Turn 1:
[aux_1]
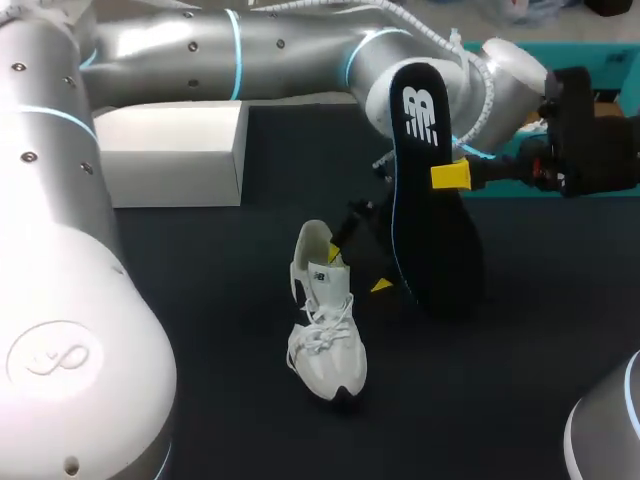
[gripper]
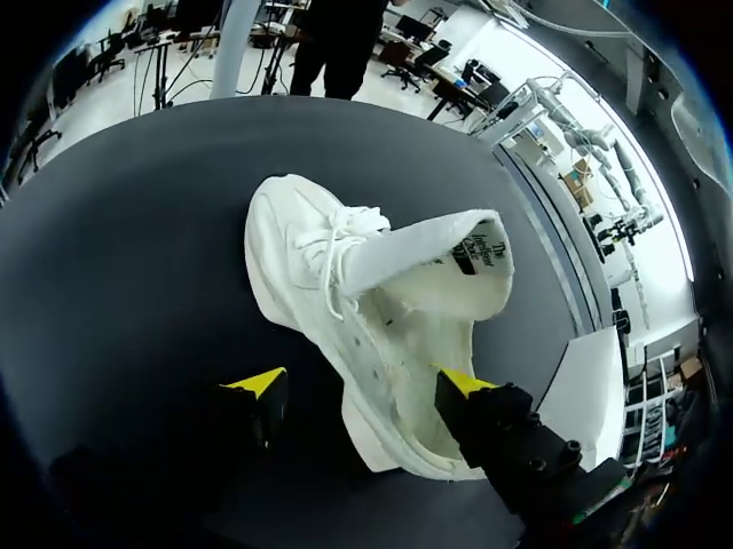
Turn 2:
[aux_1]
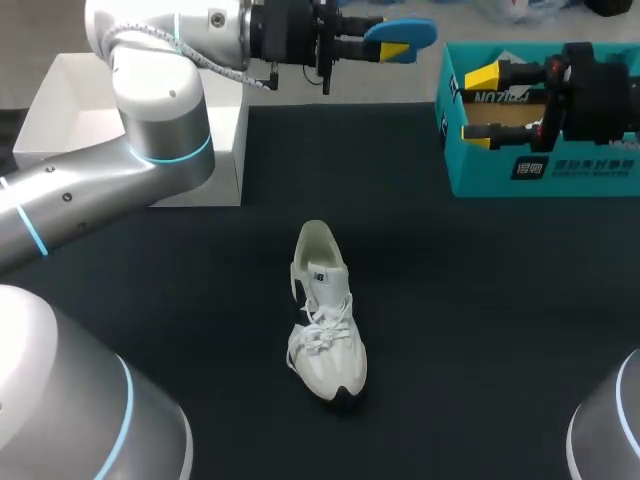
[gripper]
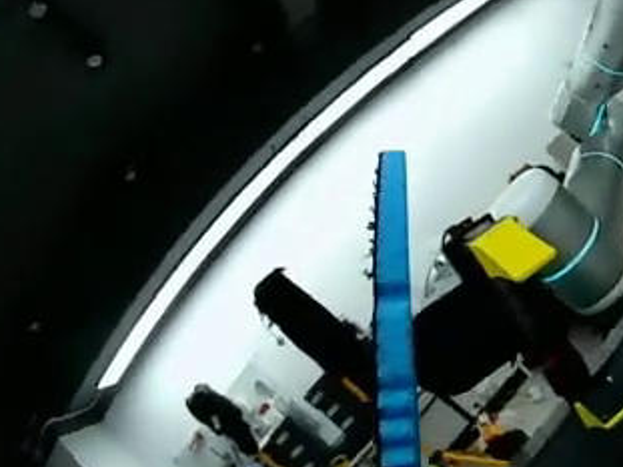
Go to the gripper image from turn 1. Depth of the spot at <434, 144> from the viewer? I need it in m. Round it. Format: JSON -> {"value_m": 0.46}
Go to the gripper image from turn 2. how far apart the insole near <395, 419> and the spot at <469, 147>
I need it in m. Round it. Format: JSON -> {"value_m": 3.49}
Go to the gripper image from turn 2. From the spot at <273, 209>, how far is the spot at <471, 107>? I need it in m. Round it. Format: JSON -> {"value_m": 1.86}
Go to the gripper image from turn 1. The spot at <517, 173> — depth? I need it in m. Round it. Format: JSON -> {"value_m": 0.83}
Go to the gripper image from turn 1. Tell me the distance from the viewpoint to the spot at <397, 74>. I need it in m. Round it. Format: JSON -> {"value_m": 2.81}
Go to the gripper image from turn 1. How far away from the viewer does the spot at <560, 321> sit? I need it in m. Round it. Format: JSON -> {"value_m": 0.44}
